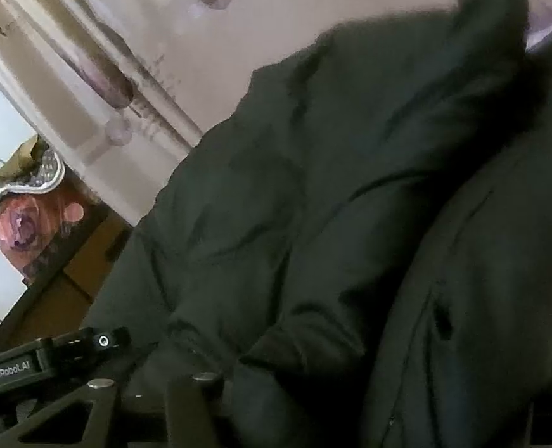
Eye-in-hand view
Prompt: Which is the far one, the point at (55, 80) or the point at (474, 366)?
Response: point at (55, 80)

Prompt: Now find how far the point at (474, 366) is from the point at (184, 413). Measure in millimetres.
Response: 51

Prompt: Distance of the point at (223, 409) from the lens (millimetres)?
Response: 82

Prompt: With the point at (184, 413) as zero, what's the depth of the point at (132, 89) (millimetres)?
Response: 834

